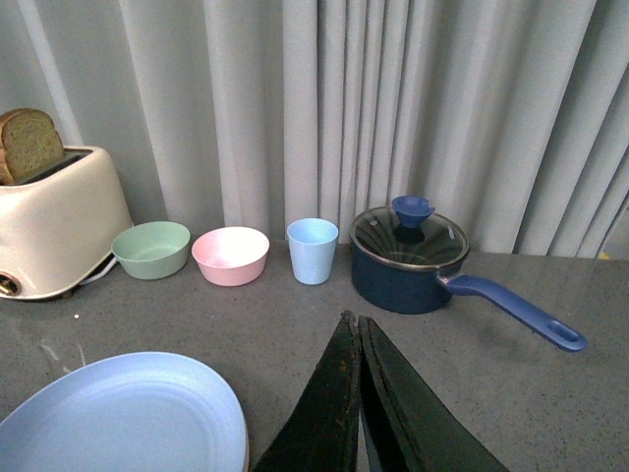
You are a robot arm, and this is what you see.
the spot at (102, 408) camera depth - 0.39 m
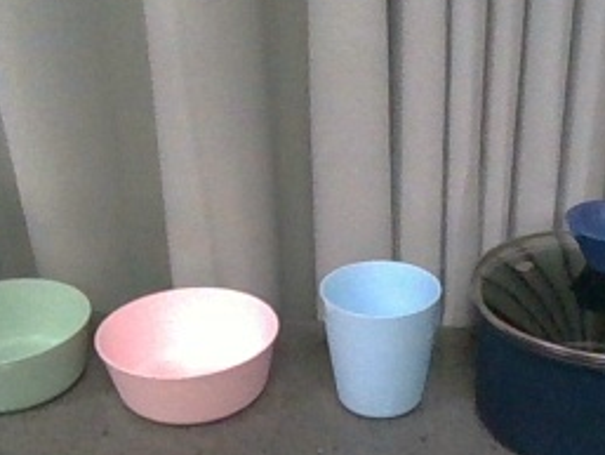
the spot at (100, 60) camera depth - 0.70 m
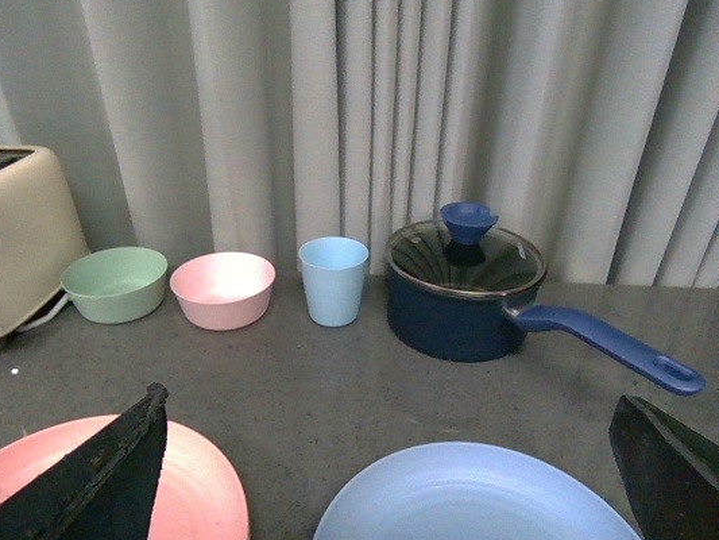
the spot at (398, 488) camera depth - 0.39 m
